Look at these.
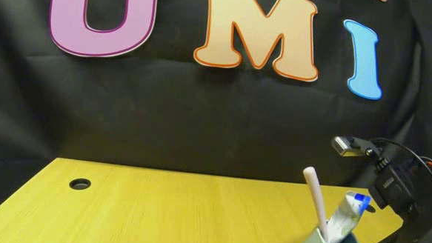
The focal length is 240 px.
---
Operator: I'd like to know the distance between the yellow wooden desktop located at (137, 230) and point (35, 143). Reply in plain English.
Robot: About 43.1cm.
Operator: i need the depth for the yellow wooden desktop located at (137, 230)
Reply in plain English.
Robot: 38.3cm.
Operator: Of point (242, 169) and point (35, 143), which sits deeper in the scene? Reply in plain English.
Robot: Point (242, 169) is more distant.
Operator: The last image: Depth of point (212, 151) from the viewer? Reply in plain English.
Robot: Roughly 67.2cm.
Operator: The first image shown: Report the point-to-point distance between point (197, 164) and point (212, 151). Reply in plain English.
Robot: My estimate is 6.1cm.
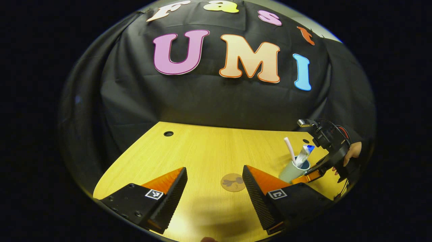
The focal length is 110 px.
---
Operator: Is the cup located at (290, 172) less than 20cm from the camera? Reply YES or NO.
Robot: NO
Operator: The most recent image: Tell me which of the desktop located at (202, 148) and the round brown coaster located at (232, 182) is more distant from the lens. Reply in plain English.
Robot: Looks like the desktop.
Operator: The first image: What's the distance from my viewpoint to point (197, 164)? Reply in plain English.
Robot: It's about 67.8cm away.
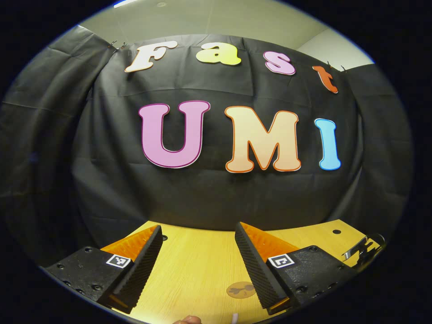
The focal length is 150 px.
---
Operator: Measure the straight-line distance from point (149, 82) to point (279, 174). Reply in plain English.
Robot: That's roughly 86.4cm.
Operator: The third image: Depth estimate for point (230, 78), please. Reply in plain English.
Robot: It's roughly 61.3cm from the lens.
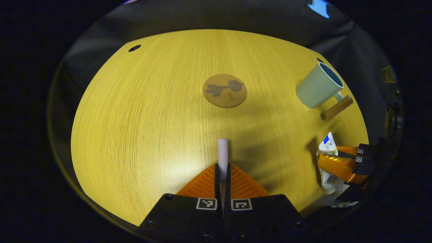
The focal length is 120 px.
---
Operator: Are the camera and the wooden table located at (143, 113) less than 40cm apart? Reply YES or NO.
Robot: YES
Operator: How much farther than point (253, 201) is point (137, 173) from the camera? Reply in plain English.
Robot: About 8.0cm.
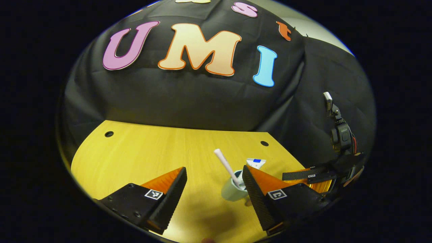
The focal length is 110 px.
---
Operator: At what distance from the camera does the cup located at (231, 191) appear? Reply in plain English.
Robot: It's about 22.9cm away.
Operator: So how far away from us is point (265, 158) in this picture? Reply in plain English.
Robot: 48.3cm, roughly.
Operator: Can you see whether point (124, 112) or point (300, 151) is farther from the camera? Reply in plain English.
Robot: The more distant is point (300, 151).
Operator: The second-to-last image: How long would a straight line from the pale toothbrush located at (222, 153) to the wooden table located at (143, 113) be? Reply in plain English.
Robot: Best guess: 16.0cm.
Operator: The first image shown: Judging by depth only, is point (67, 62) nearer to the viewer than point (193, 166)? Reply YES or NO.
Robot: YES
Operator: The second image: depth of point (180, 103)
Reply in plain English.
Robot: Roughly 59.4cm from the viewpoint.
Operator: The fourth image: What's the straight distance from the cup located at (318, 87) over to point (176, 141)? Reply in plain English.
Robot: Straight line: 29.3cm.
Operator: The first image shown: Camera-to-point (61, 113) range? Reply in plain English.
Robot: The camera is 54.1cm from point (61, 113).
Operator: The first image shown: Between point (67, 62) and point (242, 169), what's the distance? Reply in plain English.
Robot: Best guess: 60.3cm.
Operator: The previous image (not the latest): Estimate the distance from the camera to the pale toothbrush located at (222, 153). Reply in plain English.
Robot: Depth: 14.1cm.
